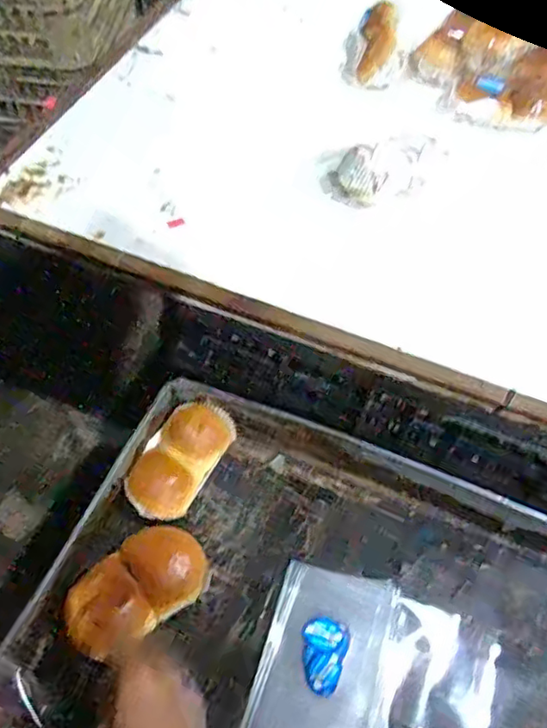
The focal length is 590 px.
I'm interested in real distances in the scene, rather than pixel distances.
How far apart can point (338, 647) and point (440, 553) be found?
0.147m

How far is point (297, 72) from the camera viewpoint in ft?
2.913

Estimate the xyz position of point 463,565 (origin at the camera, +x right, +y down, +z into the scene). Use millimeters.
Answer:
(199, 213, 616)

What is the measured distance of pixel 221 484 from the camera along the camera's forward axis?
66.5 cm

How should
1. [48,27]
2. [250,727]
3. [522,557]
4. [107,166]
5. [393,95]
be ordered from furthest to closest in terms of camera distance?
[48,27], [393,95], [107,166], [522,557], [250,727]

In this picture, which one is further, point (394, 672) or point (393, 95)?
point (393, 95)

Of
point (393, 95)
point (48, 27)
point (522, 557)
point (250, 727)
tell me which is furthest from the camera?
point (48, 27)

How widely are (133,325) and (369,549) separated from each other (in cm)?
35.0

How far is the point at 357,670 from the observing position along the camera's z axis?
56.1 cm

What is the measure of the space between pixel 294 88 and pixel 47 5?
1.629 feet

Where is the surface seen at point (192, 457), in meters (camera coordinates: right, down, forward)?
(-0.088, 0.102, 0.633)

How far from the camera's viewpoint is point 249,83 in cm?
86.8

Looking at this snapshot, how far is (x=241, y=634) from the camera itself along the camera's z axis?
1.901 feet

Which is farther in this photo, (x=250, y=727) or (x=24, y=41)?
(x=24, y=41)

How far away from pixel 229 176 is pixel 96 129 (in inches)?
7.08

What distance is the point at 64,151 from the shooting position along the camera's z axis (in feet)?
2.363

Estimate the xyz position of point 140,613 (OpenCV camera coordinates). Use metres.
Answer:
(-0.127, 0.239, 0.556)

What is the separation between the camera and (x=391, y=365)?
0.597 meters

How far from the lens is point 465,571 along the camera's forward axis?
2.013ft

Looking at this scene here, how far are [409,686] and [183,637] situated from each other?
22.3cm

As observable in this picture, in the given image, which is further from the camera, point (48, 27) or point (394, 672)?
point (48, 27)

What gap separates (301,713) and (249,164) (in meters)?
0.624

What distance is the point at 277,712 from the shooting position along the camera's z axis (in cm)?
53.7
